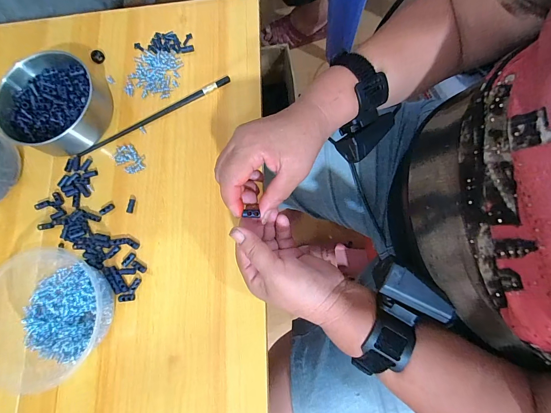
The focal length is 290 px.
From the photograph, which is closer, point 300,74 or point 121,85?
point 121,85

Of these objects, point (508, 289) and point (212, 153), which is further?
point (212, 153)

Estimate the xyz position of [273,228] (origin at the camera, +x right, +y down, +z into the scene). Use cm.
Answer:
(-0.3, 2.3, 31.8)

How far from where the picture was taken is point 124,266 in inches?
14.20

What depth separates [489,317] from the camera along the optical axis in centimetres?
25.1

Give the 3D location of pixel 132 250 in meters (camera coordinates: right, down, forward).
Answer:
(-0.178, 0.054, 0.366)

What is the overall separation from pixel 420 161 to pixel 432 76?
92 mm

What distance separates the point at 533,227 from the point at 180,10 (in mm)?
494

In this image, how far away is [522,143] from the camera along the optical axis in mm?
193

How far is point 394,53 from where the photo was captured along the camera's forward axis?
0.28 metres

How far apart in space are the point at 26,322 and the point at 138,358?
0.14m

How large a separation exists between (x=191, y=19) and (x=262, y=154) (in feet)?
1.02

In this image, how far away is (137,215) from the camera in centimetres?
37.7

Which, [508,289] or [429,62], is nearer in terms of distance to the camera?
[508,289]

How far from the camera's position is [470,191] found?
240mm

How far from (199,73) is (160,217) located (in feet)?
0.69

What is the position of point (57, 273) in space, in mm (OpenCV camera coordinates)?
(-269, 83, 364)

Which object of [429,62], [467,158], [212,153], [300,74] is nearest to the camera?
[467,158]

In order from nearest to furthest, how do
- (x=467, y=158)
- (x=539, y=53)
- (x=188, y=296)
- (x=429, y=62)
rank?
1. (x=539, y=53)
2. (x=467, y=158)
3. (x=429, y=62)
4. (x=188, y=296)

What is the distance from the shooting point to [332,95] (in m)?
0.27

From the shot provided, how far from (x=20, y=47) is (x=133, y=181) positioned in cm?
28.1

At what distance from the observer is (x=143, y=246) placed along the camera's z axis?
0.37 m

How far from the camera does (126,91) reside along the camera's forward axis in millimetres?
416
